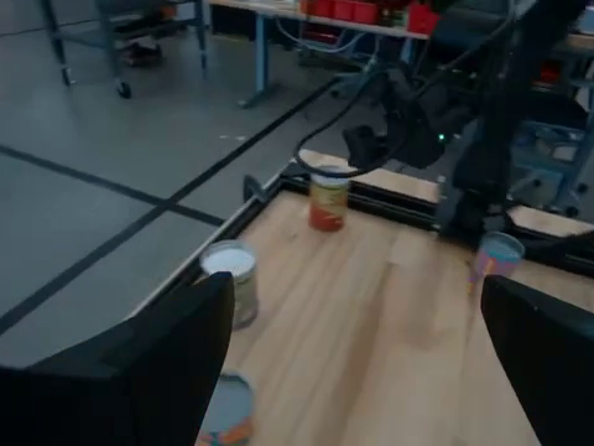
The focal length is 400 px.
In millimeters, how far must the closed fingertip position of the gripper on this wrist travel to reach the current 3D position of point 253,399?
340

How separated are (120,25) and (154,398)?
13.775ft

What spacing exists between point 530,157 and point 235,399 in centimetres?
227.2

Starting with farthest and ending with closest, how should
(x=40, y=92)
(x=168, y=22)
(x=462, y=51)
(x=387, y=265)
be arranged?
(x=168, y=22) > (x=40, y=92) > (x=387, y=265) > (x=462, y=51)

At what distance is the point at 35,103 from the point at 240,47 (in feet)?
8.028

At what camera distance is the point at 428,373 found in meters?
0.490

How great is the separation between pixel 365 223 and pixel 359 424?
15.04 inches

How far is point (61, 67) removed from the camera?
3.705 meters

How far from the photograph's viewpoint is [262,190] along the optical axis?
770 millimetres

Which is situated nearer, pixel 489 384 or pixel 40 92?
pixel 489 384

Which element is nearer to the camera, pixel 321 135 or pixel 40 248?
pixel 40 248

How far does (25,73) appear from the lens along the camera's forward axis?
379.7cm

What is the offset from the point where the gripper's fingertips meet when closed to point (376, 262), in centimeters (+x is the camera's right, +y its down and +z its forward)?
(11.4, 4.5, 54.8)

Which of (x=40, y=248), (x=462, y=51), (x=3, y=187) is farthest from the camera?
(x=3, y=187)

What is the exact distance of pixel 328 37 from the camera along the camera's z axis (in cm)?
343.6

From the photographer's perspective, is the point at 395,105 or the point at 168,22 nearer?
the point at 395,105

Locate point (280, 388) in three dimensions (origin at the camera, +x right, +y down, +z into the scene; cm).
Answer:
(-1.9, 19.4, 47.2)

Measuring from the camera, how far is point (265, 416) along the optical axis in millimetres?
444

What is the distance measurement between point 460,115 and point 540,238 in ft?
1.333

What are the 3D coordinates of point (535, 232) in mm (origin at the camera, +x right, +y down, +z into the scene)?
(446, 17, 713)

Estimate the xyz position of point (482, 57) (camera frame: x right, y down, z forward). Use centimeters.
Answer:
(19.8, -17.7, 41.4)

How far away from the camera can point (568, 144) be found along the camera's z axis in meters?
2.103

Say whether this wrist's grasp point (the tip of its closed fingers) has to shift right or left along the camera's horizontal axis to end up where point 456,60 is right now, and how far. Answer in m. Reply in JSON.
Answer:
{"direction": "right", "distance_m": 0.152}

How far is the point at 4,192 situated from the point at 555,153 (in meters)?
3.113

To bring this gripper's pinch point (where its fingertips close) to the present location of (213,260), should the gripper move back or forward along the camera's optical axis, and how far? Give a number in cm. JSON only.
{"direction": "forward", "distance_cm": 39.5}

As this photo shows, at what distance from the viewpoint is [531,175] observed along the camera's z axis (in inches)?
93.37

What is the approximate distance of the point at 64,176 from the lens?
250.3 centimetres
